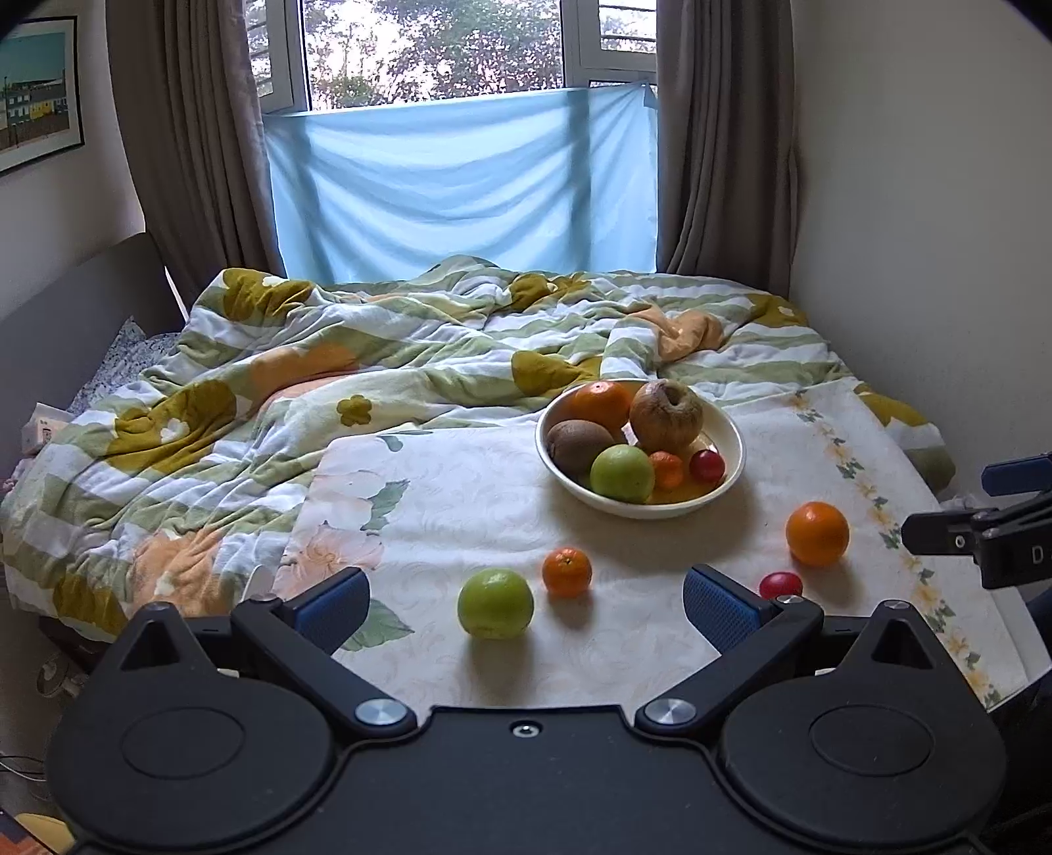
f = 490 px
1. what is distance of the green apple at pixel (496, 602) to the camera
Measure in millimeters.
305 mm
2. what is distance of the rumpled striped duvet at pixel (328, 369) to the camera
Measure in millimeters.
945 mm
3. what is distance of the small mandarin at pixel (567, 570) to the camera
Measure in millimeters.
340 mm
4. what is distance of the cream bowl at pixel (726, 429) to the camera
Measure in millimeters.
456 mm
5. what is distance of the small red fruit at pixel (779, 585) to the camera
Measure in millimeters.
321 mm
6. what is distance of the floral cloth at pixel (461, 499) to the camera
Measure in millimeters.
438 mm
